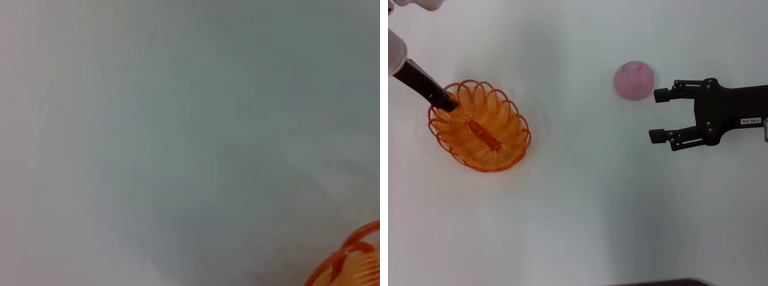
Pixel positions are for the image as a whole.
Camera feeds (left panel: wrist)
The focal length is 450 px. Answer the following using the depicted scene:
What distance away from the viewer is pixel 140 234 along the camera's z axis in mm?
222

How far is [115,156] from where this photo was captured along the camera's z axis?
235 mm

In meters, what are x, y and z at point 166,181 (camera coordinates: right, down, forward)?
(-0.012, 0.020, 0.230)

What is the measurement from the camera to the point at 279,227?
22.1 centimetres

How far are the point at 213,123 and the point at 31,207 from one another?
103mm

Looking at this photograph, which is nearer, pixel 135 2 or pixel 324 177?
pixel 324 177

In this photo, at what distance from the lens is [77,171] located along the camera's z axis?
233 mm

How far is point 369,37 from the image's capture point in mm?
252

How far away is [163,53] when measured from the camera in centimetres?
25.3

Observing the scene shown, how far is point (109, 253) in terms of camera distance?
21.9 cm

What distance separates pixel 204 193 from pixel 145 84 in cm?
6.9

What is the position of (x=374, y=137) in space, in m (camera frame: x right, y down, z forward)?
(0.095, -0.003, 0.234)

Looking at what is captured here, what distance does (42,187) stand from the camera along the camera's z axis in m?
0.231

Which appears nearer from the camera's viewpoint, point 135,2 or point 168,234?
point 168,234

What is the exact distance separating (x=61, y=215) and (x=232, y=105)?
10.5 cm

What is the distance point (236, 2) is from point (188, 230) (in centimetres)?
13.3
